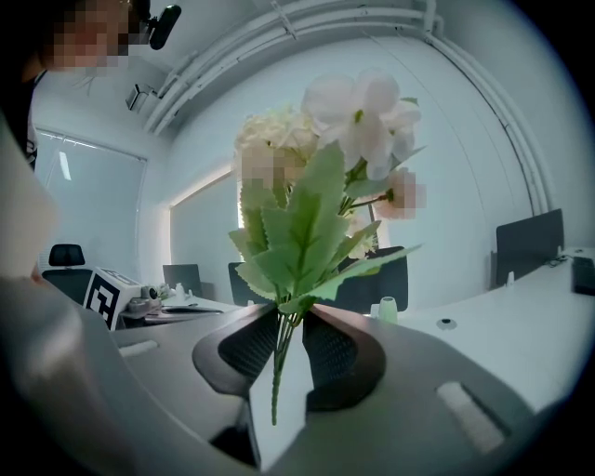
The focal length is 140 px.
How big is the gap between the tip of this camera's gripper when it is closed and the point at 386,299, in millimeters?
349

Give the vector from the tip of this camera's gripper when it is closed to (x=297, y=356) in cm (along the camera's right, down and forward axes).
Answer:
(1.0, 27.0, 20.2)

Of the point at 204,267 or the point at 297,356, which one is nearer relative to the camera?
the point at 297,356

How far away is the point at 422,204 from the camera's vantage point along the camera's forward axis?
43.6 centimetres

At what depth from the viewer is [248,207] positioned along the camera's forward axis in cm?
8.7

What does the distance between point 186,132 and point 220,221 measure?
1410 millimetres

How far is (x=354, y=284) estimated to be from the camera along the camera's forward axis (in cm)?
45.6

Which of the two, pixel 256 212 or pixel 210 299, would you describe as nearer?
pixel 256 212

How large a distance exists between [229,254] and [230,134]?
89.7cm

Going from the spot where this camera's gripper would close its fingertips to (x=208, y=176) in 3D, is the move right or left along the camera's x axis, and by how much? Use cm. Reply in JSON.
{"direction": "left", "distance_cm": 74.1}

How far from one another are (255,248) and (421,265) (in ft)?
2.056

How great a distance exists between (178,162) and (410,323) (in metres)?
2.206

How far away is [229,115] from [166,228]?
4.826 feet

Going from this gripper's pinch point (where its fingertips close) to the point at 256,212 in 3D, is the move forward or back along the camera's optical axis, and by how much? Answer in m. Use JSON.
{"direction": "back", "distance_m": 0.020}

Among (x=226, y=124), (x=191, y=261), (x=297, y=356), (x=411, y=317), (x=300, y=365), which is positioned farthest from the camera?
(x=191, y=261)

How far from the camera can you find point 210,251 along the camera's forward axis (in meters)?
1.041

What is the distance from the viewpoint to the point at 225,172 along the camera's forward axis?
103.6 cm

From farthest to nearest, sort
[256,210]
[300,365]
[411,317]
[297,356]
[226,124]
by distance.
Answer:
1. [226,124]
2. [411,317]
3. [297,356]
4. [300,365]
5. [256,210]

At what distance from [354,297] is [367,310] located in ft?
0.228

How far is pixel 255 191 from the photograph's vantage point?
0.086 m

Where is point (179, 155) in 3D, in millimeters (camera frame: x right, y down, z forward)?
(-1321, -917, 1199)

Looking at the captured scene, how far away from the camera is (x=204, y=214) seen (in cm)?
110.4

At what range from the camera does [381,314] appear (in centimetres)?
31.5

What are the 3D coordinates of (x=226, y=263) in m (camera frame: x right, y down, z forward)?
(-0.511, 0.203, 0.964)

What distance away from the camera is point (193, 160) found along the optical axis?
103.7 centimetres

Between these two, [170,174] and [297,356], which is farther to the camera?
[170,174]

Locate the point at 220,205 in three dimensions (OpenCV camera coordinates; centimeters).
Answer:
(-59.1, -23.8, 101.9)
